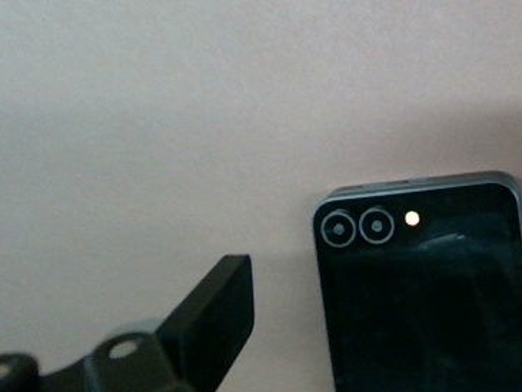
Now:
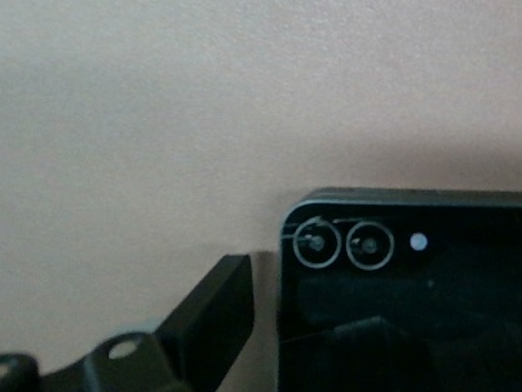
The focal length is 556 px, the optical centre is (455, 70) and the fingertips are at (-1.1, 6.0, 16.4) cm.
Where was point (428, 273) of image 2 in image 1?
[423, 241]
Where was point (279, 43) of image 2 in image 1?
[295, 47]
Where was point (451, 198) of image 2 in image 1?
[433, 182]
